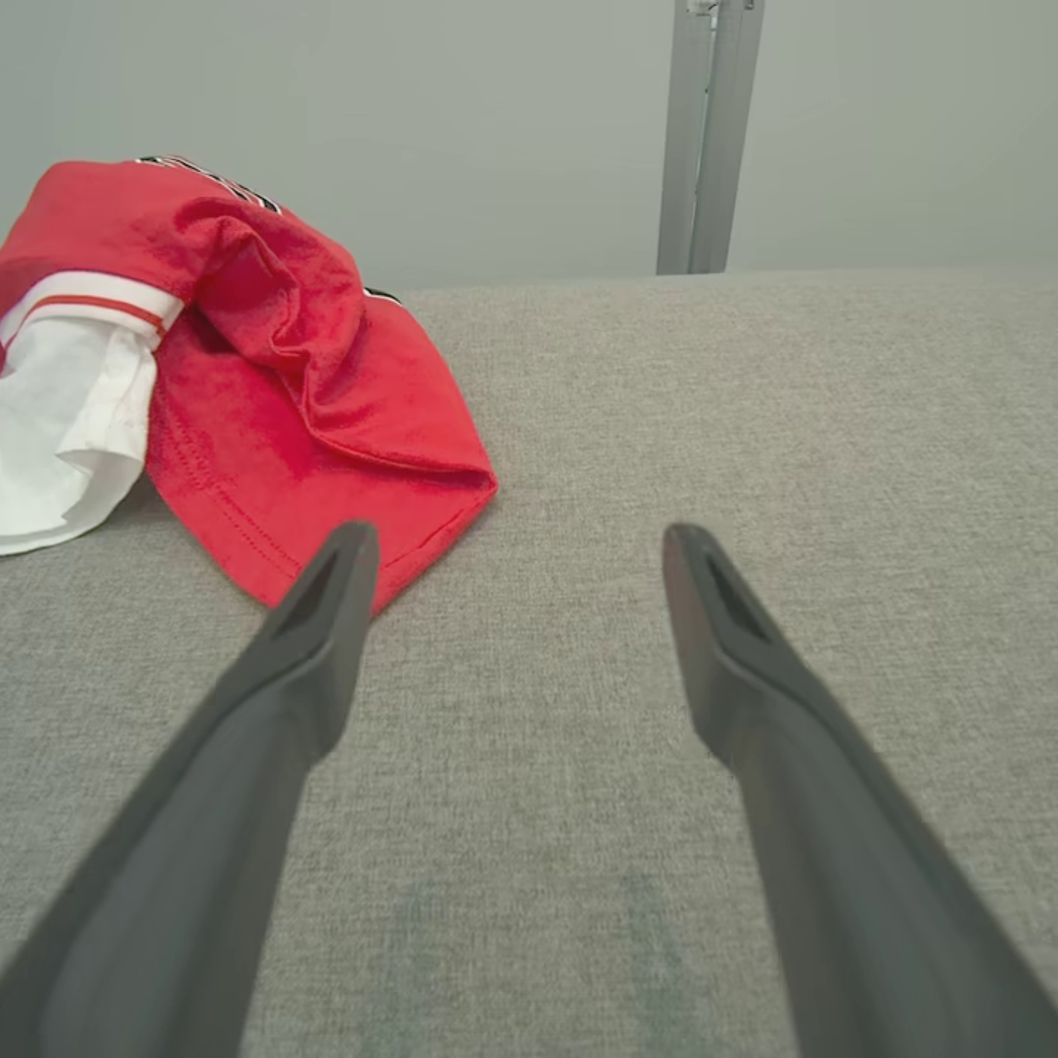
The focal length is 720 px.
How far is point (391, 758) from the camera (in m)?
0.179
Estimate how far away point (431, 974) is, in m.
0.145
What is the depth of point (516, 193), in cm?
66.9
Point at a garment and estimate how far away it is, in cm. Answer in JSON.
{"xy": [312, 435], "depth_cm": 25.3}
